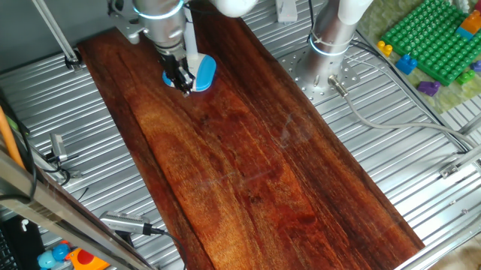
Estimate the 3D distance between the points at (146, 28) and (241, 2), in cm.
21.9
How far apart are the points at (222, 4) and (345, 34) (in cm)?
50.3
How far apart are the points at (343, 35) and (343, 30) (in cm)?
2.2
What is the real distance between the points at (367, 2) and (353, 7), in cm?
4.9
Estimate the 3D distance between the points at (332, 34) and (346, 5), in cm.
12.2
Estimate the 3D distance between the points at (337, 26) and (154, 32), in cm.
52.5
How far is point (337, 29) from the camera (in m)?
0.99
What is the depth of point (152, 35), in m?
0.74
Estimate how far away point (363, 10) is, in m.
0.94
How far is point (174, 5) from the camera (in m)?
0.69
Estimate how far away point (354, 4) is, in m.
0.89
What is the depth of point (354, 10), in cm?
91.3
